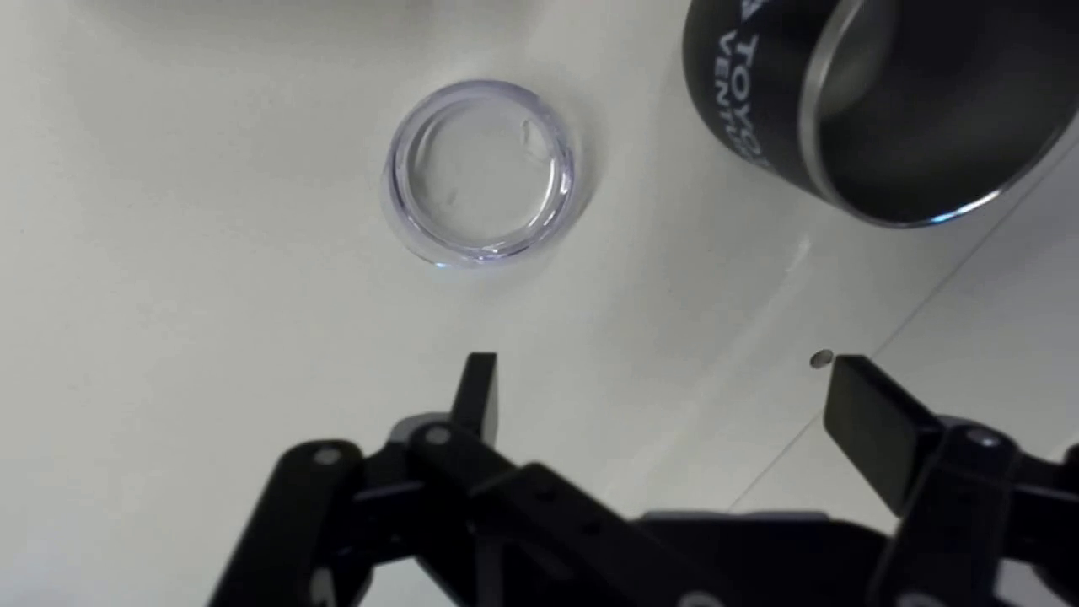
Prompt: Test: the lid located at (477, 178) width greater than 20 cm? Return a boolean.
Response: false

